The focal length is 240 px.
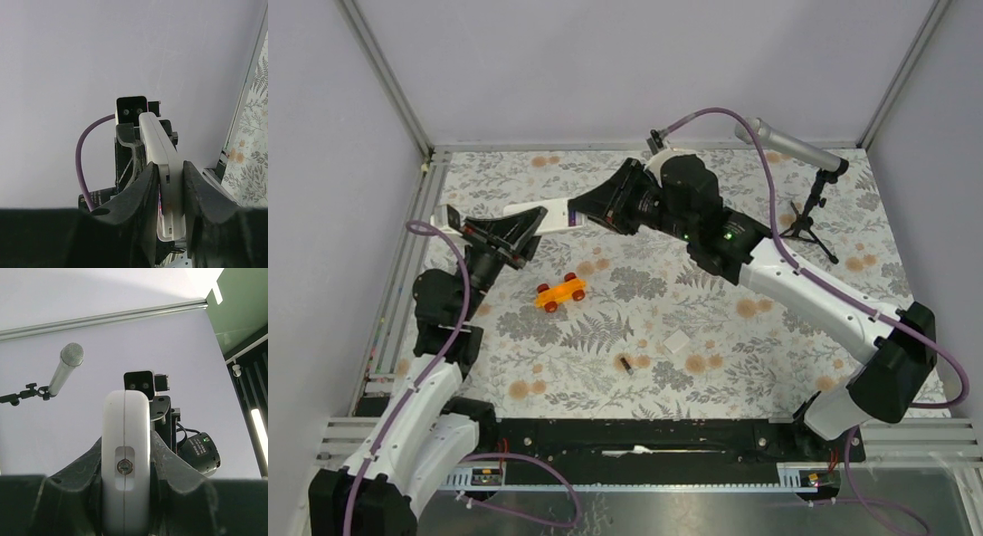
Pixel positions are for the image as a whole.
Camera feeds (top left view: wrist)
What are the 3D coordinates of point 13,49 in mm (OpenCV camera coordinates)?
(-252, -180, 559)

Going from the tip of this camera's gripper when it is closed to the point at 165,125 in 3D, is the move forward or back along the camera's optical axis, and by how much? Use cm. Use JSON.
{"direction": "forward", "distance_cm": 14.3}

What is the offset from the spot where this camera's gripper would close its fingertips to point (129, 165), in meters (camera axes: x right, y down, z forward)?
(-0.027, 0.010, 0.088)

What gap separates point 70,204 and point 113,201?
0.681 metres

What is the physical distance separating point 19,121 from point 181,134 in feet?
1.370

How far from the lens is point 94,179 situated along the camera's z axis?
701mm

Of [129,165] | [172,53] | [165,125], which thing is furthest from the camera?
[172,53]

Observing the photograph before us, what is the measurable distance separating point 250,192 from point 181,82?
13.23 inches

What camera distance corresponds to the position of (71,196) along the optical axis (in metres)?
0.713

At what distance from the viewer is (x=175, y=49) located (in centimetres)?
61.7

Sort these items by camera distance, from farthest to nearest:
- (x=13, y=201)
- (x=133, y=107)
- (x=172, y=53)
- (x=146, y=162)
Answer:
(x=13, y=201)
(x=172, y=53)
(x=133, y=107)
(x=146, y=162)

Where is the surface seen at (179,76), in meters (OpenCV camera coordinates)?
(0.125, -0.155, 0.645)

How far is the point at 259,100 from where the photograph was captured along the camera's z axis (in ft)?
1.785

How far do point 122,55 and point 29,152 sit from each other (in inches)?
13.09

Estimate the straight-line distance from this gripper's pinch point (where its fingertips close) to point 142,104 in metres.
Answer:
0.187

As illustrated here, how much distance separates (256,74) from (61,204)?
0.629 meters

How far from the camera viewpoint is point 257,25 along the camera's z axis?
0.615 metres

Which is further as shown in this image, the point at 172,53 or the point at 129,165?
the point at 172,53

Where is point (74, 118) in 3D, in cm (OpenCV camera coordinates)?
(-14.5, -3.8, 63.4)

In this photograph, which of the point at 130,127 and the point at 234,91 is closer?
the point at 130,127

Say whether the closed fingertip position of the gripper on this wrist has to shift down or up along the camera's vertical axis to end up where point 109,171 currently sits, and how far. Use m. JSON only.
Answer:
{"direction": "down", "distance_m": 0.086}

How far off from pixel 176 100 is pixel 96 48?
24.2cm

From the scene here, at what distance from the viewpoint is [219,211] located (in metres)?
0.069

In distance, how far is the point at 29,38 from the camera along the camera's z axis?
55.6 centimetres

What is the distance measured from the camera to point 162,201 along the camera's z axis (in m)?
0.129

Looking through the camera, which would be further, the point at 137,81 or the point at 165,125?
the point at 137,81

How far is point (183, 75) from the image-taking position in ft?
2.118
